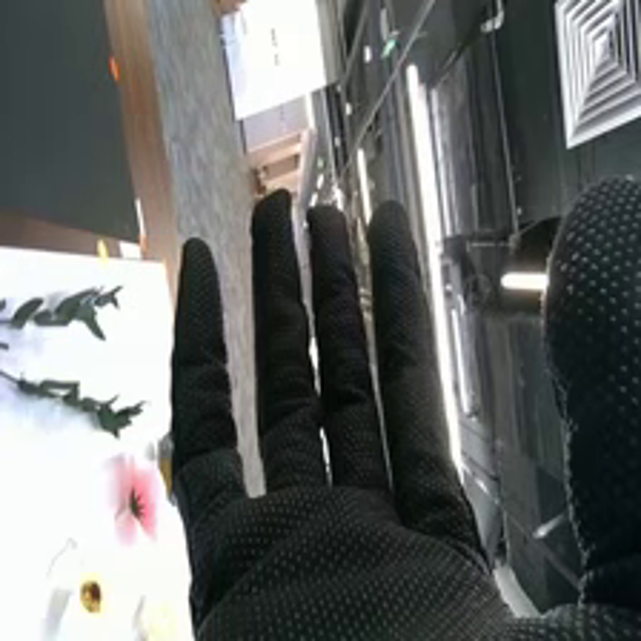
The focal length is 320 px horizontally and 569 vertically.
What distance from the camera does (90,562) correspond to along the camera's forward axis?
0.22m

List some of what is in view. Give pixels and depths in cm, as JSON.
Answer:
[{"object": "pink flower", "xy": [133, 499], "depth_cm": 26.4}]

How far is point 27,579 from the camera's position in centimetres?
17.3

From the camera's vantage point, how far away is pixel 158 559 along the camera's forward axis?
289 mm

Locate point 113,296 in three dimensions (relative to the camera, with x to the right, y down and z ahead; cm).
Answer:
(-19.5, -1.1, 29.7)

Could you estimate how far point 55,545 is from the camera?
193mm

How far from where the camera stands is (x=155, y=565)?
0.28 m

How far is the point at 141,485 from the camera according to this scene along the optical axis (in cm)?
26.0

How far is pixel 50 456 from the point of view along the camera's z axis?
0.20 metres

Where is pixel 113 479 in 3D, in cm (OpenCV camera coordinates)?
(-16.6, 7.2, 25.2)

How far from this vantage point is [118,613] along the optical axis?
0.23m

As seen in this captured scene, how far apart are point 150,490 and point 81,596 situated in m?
0.06
